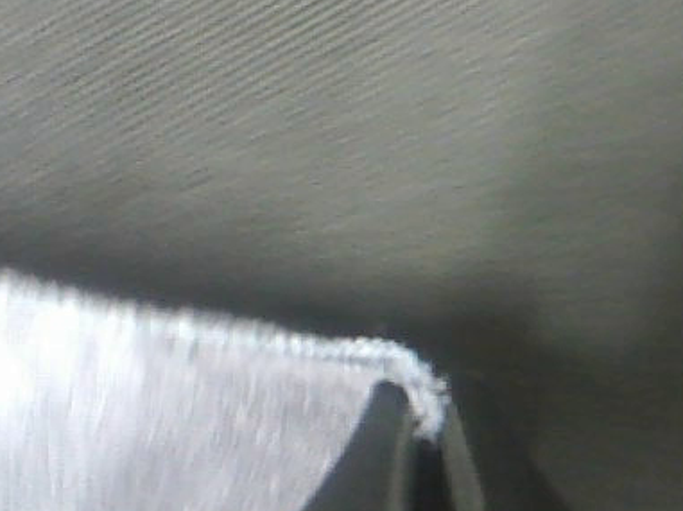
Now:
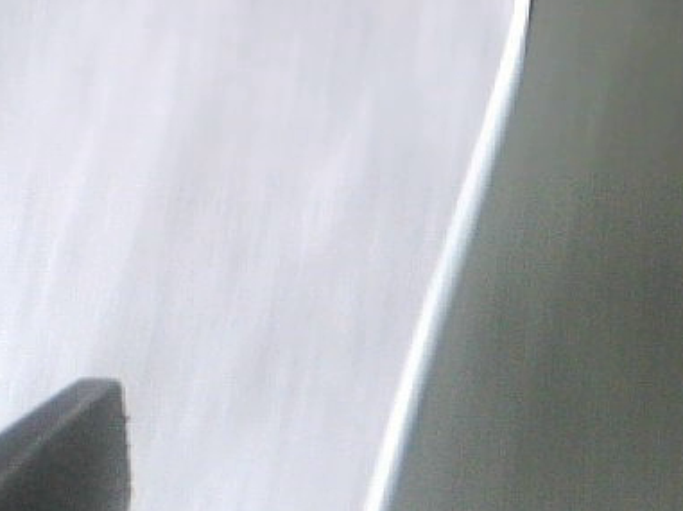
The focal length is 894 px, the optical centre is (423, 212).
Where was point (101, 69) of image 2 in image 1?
out of view
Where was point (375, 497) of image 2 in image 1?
out of view
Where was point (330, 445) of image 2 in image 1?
out of view
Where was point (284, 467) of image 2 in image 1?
out of view
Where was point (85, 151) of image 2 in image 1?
out of view
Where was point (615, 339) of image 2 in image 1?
out of view
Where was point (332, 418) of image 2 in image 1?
out of view
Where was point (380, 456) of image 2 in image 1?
out of view
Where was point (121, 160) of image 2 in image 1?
out of view
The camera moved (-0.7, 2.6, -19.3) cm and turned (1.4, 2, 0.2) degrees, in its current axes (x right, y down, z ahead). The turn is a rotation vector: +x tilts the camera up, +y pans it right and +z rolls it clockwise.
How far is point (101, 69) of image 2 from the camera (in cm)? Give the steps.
Same point in image 1: out of view, so can't triangulate
Depth by eye ≈ 30.2 cm
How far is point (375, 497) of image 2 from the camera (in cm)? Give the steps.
Same point in image 1: out of view, so can't triangulate
Depth by eye ≈ 28.6 cm
